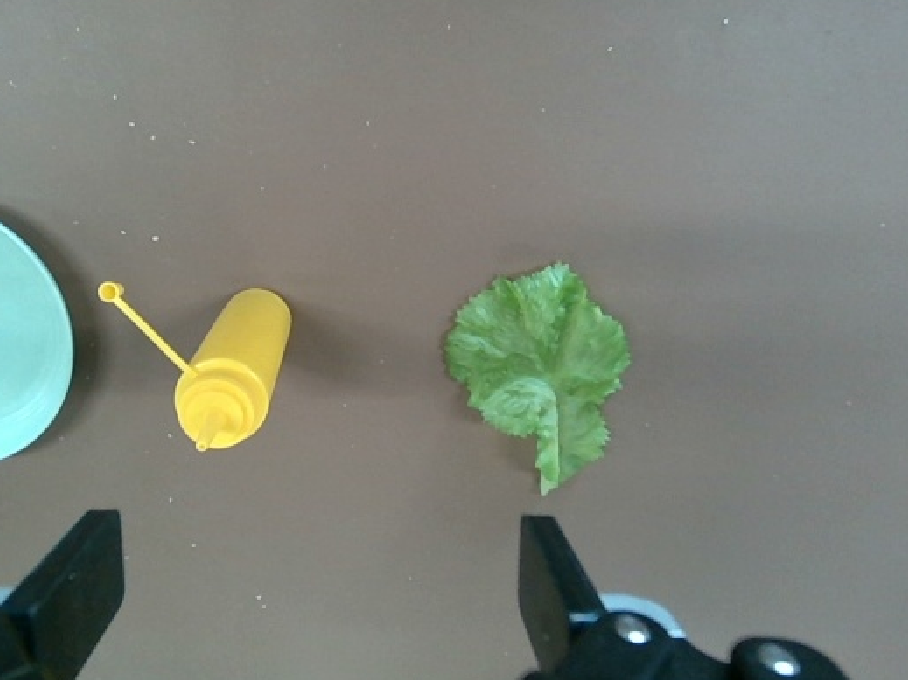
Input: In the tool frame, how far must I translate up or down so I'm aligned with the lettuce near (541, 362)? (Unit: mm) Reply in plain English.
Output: Go 30 mm down.
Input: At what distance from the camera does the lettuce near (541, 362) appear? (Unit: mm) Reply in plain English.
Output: I'd estimate 471 mm.
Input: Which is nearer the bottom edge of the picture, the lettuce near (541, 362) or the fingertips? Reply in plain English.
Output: The fingertips are nearer the bottom of the picture than the lettuce near (541, 362).
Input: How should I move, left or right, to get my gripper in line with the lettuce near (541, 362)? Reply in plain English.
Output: Right, that's it.
